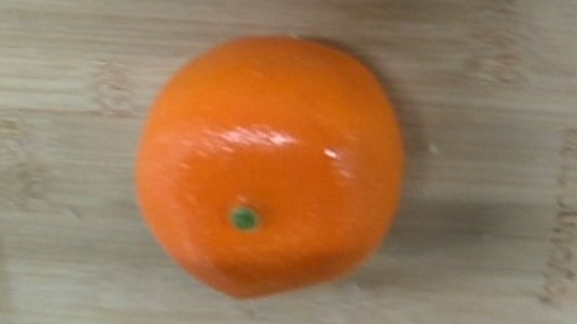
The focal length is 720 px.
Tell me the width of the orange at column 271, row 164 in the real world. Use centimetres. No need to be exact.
Roughly 7 cm.
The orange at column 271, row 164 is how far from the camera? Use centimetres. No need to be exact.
Roughly 18 cm.
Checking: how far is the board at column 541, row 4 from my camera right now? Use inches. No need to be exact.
Roughly 9 in.
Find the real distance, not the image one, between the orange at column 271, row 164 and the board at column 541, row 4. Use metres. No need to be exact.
Roughly 0.10 m.
